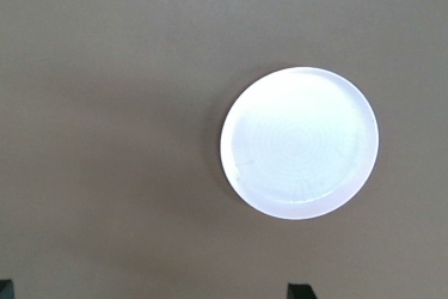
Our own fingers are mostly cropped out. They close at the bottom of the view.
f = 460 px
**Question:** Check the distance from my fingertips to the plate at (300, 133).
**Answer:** roughly 42.3 cm

